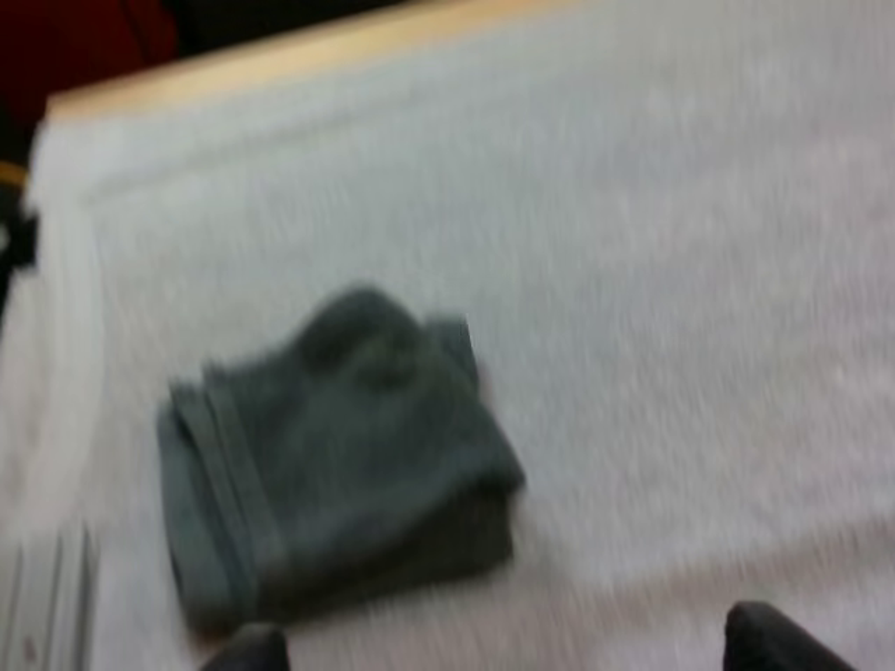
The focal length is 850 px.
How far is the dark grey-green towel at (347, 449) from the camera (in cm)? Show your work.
Real size: about 14.4 cm
Edges: (164, 496), (489, 414)
Size in the image = sqrt((489 - 164)^2 + (496 - 414)^2) = 335 px
Distance from the camera = focal length * real size / size in the image = 850 * 14.4 / 335 = 36.5 cm
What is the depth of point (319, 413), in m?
0.382
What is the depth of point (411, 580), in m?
0.341
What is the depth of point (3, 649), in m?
0.353
